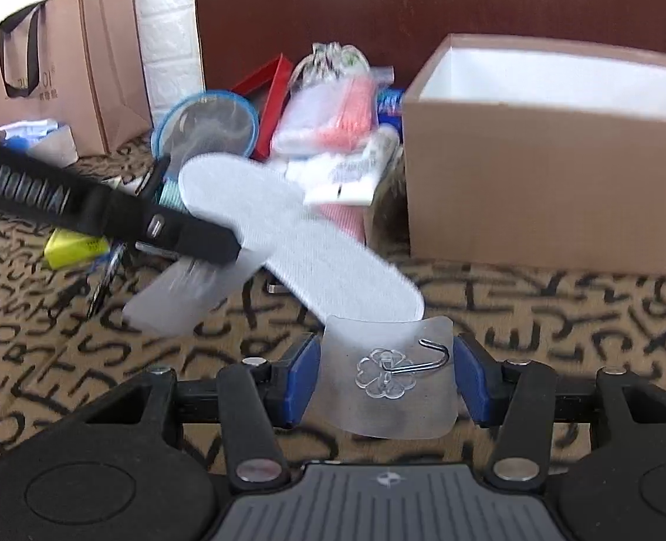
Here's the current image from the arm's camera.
Where in the image can you see a white insole? Don't guess: give "NOT_FOUND" if it isn't shown. (307, 239)
Locate the table with one point. Don't guess: give "NOT_FOUND" if it isn't shown. (641, 344)
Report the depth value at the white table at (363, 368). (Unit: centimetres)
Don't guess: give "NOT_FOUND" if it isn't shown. NOT_FOUND
